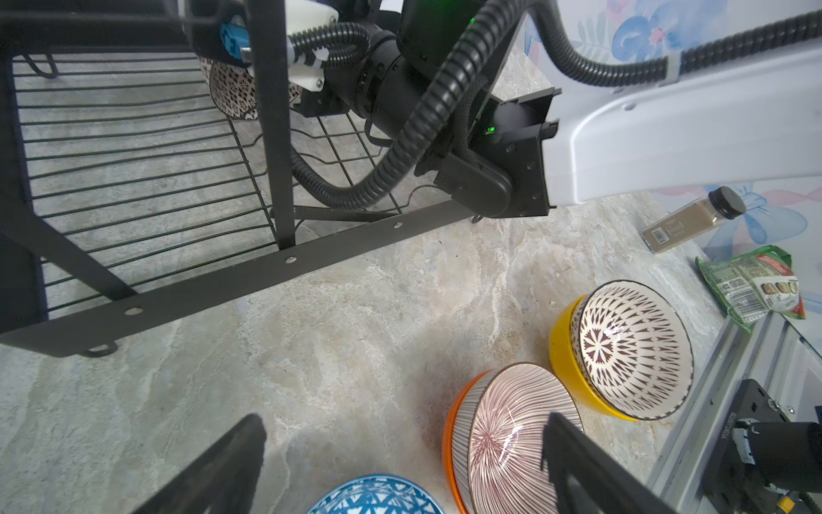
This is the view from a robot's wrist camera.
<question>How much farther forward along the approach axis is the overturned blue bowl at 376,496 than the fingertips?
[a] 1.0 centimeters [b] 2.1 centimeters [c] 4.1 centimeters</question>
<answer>c</answer>
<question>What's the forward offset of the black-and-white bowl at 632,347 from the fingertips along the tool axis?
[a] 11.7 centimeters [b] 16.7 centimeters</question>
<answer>b</answer>
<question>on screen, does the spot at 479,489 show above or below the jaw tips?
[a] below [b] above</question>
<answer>a</answer>
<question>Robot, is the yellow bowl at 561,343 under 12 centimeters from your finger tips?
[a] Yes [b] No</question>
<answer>b</answer>
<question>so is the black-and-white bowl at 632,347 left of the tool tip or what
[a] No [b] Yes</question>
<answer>a</answer>
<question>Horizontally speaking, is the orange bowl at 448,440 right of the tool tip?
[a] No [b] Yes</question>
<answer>b</answer>
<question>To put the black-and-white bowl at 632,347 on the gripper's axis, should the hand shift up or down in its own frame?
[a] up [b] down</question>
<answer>b</answer>
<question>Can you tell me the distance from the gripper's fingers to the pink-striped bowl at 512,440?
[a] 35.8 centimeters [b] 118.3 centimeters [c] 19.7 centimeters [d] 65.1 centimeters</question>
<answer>c</answer>
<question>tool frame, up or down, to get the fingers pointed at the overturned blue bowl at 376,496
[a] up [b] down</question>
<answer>b</answer>
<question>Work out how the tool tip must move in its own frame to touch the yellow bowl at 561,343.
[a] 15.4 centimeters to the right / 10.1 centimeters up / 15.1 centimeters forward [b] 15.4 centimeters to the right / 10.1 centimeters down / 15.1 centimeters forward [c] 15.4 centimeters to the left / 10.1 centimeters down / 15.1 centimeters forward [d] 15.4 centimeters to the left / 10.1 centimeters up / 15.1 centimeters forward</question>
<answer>b</answer>
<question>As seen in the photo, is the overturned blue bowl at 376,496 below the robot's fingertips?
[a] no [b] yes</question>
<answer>b</answer>
